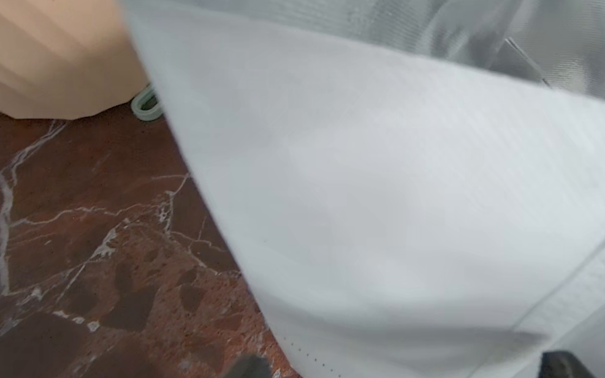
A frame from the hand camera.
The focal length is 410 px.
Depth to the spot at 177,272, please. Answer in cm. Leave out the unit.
30.3
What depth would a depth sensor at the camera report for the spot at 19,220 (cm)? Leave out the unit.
32.2
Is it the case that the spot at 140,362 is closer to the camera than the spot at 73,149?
yep
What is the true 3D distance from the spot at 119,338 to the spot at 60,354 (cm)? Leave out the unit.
2.9
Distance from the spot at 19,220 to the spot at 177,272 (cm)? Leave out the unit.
10.6
